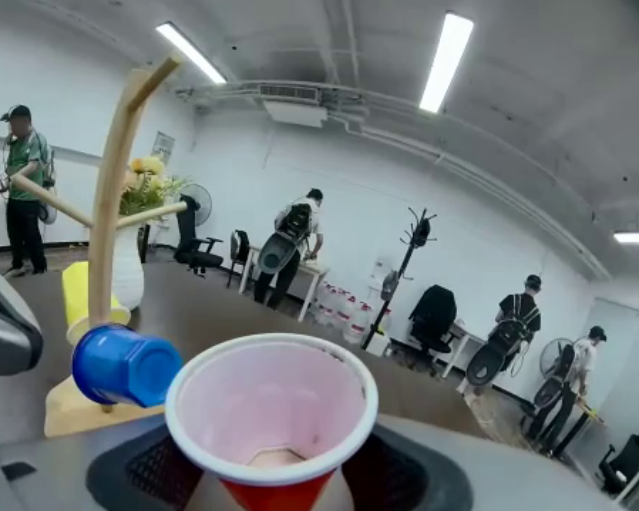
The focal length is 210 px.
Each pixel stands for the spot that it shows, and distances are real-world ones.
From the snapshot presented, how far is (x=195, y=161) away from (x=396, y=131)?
3.548 m

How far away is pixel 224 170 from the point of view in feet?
12.012

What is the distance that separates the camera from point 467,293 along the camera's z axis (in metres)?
2.989

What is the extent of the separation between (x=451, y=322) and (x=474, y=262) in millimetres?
958

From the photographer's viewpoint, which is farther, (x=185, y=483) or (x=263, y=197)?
(x=263, y=197)

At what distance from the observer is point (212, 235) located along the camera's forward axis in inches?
142.96

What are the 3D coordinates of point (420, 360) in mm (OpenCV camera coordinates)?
(1492, 1415, 2748)

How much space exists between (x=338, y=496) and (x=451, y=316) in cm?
329.9

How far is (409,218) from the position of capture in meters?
3.193

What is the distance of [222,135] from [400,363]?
15.564 feet

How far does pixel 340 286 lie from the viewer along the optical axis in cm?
326.3

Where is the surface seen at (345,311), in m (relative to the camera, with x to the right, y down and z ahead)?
(0.373, 0.765, 2.961)

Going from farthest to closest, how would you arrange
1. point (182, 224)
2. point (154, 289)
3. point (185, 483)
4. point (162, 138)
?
point (162, 138) > point (182, 224) > point (154, 289) > point (185, 483)

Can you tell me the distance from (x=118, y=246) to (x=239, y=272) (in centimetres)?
329.4

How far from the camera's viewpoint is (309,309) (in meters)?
3.096

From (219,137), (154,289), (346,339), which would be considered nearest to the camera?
(154,289)

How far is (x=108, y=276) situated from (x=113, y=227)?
0.042m

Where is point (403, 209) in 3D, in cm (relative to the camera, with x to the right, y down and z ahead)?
(123.6, -68.8, 321.1)

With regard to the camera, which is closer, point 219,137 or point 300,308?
point 300,308

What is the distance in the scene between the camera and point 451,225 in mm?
3093

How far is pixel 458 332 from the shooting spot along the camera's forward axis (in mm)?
2765

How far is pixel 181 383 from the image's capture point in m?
0.055

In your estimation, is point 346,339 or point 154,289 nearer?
point 154,289
